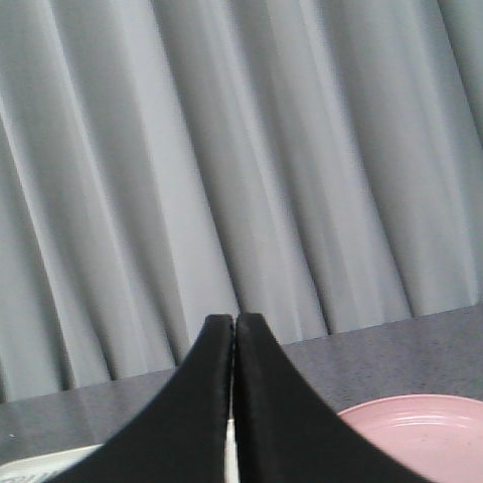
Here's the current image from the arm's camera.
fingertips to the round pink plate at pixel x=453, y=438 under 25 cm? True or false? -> false
